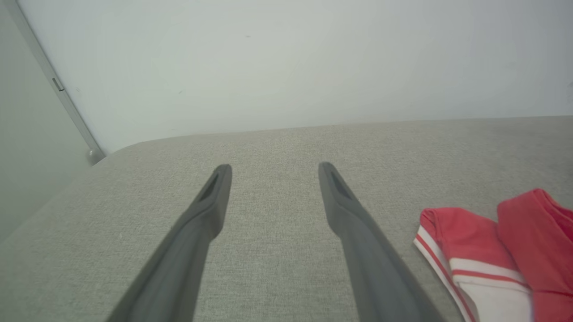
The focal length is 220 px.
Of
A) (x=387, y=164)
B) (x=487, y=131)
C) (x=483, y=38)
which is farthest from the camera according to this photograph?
(x=483, y=38)

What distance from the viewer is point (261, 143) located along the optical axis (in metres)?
0.385

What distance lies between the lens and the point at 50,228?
258mm

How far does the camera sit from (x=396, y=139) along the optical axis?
13.92 inches

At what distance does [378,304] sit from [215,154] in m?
0.342

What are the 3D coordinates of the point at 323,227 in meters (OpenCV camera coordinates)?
(0.036, 0.075, 0.219)

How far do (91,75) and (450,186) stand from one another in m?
0.856

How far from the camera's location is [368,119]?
608 millimetres

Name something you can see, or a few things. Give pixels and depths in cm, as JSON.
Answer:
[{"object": "pale wall", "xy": [286, 58], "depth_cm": 53.8}, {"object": "garment", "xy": [474, 232], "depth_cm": 16.9}]

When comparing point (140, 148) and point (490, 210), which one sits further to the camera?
point (140, 148)

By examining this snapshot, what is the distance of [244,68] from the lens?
0.556 m

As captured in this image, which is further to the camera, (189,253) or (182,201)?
(182,201)

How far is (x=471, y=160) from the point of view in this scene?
28.6 centimetres

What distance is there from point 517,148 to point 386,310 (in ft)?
1.306

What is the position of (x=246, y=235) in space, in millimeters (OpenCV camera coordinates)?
(-41, 82, 219)

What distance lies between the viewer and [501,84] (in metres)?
0.540

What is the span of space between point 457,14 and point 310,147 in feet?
1.529

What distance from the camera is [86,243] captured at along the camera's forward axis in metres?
0.228
